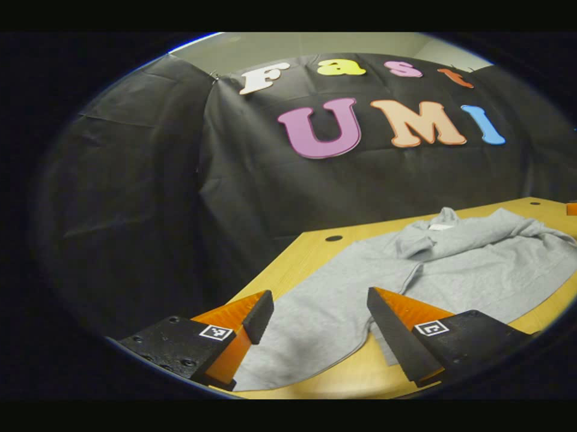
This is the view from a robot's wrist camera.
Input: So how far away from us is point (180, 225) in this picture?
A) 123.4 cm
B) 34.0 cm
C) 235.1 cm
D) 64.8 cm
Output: D
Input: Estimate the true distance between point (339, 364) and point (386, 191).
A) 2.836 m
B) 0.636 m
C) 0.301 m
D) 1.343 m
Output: B
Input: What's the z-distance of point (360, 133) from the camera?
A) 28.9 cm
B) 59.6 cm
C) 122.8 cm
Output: B
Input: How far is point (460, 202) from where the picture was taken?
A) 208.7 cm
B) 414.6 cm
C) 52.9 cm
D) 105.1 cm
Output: C
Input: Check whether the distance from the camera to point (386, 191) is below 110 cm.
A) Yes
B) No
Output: A
